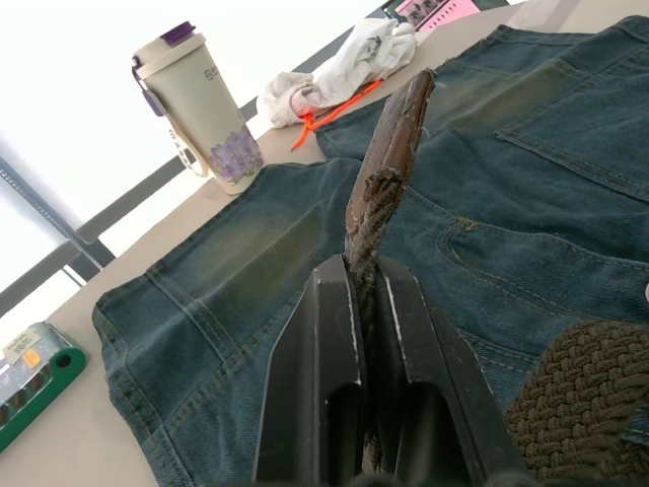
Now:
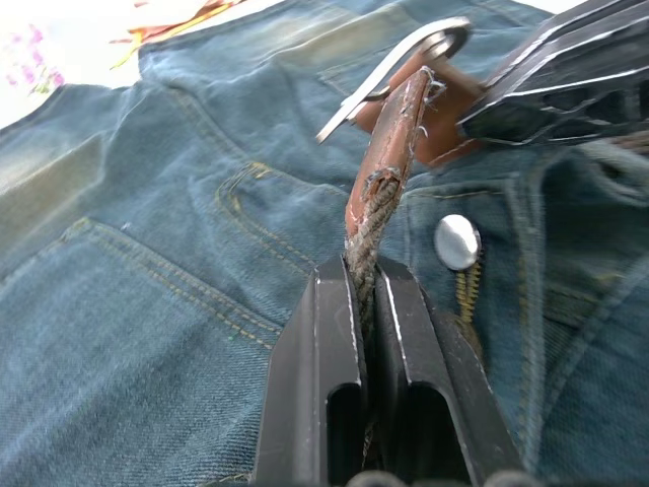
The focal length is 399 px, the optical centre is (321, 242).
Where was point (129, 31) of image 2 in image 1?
[299, 117]
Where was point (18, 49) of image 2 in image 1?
[236, 145]
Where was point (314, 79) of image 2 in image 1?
[491, 138]
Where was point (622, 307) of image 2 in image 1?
out of view
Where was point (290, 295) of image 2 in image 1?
[533, 325]
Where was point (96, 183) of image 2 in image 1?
[322, 243]
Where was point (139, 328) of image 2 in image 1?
hidden
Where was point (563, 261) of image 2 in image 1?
out of view
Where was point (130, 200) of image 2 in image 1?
hidden
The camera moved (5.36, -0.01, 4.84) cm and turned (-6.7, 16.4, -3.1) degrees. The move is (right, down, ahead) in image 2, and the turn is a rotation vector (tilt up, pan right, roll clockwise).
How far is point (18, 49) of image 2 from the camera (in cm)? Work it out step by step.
Same point in image 1: (236, 145)
Lens distortion: small
With the camera's turn undone = (236, 145) rotated by (6.7, -16.4, 3.1) degrees = (106, 71)
Shift in x = 106 - 18 = 88 px
Pixels from centre = 106 - 321 = -215 px
Depth = (focal length * move right - pixels from centre * move ahead) / shift = (399 * 5.36 - (-215) * 4.84) / 88 = (2138.64 - (-1040.6)) / 88 = 3179.24 / 88 = 36.1 cm
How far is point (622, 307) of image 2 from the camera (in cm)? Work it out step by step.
Same point in image 1: out of view, so can't triangulate
Depth by eye: about 12.2 cm
